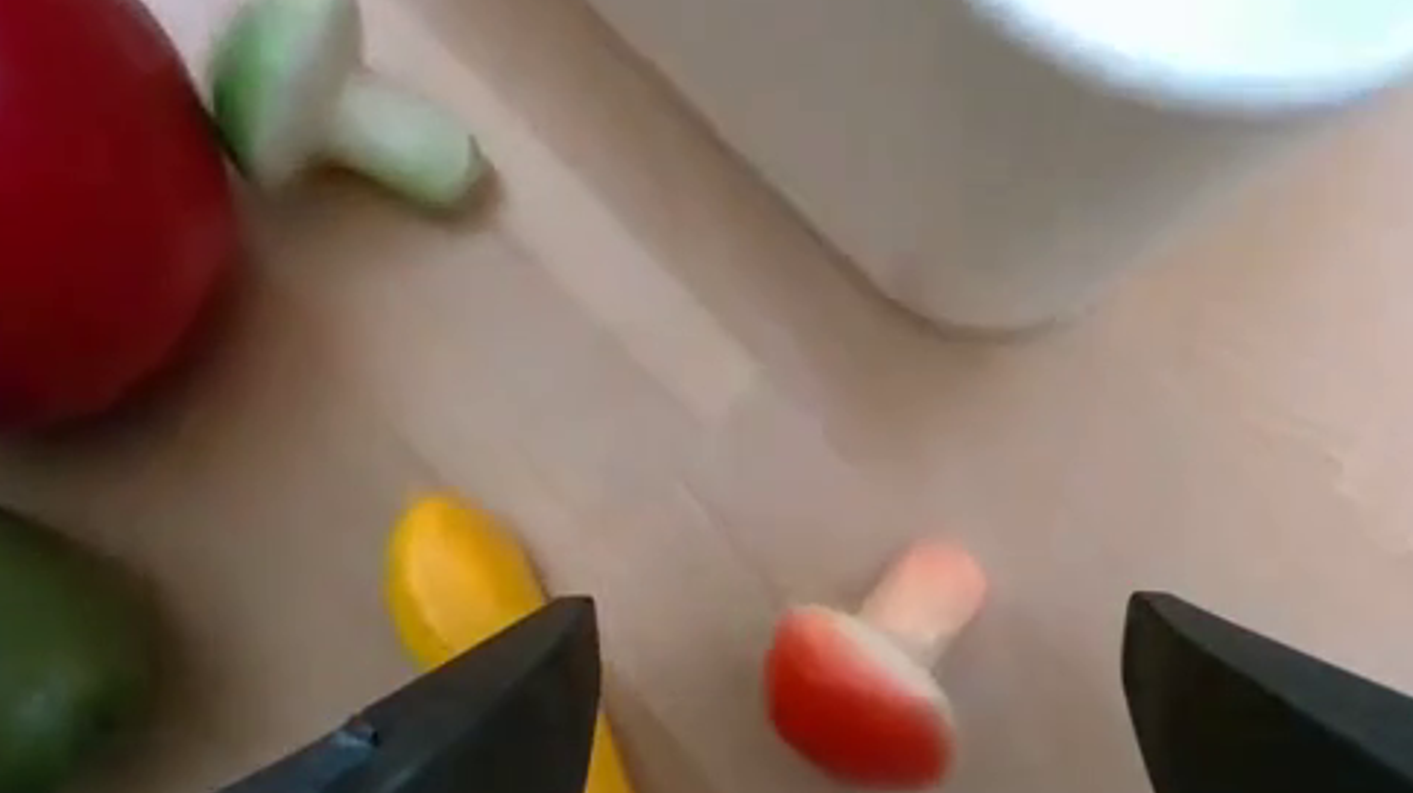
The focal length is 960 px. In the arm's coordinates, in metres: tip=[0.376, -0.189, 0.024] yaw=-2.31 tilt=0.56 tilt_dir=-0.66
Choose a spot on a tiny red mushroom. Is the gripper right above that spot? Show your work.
Tiny red mushroom: pixel (855, 697)
Spot straight below the gripper: (862, 641)
Gap right in the image ≈ -0.001 m
Gap up in the image ≈ -0.008 m
Image right, in the arm's axes = (cos(yaw), sin(yaw)) = (cos(-2.31), sin(-2.31)) = (-0.674, -0.739)
Image up, in the arm's axes = (-sin(yaw), cos(yaw)) = (0.739, -0.674)
Move = gap right * image right + gap up * image up = -0.001 * (-0.674, -0.739) + (-0.008) * (0.739, -0.674) = (-0.005, 0.006) m
Target = tip + move = (0.376, -0.189) + (-0.005, 0.006) = (0.371, -0.183) m
Distance to move = sqrt((-0.005)^2 + 0.006^2) = 0.008 m
Lined up (within 0.02 m)? 0.008 < 0.02, so yes
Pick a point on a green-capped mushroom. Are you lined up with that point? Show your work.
Green-capped mushroom: pixel (302, 109)
Spot straight below the gripper: (862, 641)
Gap right in the image ≈ -0.075 m
Gap up in the image ≈ 0.069 m
Image right, in the arm's axes = (cos(yaw), sin(yaw)) = (cos(-2.31), sin(-2.31)) = (-0.674, -0.739)
Image up, in the arm's axes = (-sin(yaw), cos(yaw)) = (0.739, -0.674)
Move = gap right * image right + gap up * image up = -0.075 * (-0.674, -0.739) + 0.069 * (0.739, -0.674) = (0.102, 0.009) m
Target = tip + move = (0.376, -0.189) + (0.102, 0.009) = (0.478, -0.180) m
Distance to move = sqrt(0.102^2 + 0.009^2) = 0.102 m
Lined up (within 0.02 m)? 0.102 >= 0.02, so no
